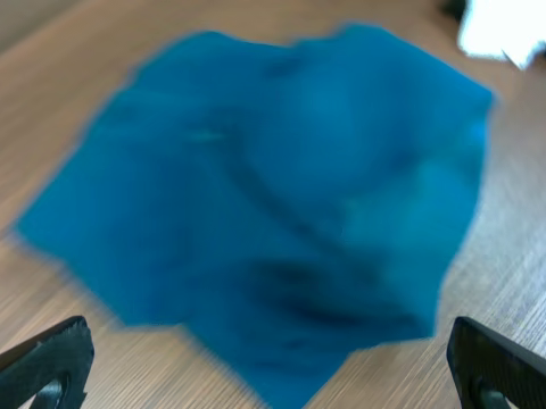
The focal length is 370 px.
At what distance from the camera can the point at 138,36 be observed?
0.35 m

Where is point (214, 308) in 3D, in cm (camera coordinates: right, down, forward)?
(-3.8, 6.7, 23.7)

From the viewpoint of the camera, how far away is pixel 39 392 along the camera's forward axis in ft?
0.25

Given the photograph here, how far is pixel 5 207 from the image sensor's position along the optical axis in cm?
27.9

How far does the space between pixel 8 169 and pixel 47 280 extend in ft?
0.34

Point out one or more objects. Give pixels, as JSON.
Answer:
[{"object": "shirt", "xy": [284, 194]}]

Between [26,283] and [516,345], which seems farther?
[26,283]

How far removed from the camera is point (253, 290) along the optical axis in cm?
23.6

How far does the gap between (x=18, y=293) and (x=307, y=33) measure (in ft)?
1.03

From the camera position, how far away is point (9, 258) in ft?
0.86

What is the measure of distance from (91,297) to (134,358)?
5.2 cm

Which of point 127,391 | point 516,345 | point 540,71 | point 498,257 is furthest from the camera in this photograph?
point 540,71

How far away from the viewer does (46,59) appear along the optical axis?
1.117 ft

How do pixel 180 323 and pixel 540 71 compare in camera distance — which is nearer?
pixel 180 323

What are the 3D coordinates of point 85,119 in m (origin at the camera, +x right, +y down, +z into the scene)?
(-0.157, -0.071, 0.309)

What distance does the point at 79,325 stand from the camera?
3.49 inches

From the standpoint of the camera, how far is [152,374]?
0.741ft

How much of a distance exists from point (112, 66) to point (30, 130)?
0.293 ft
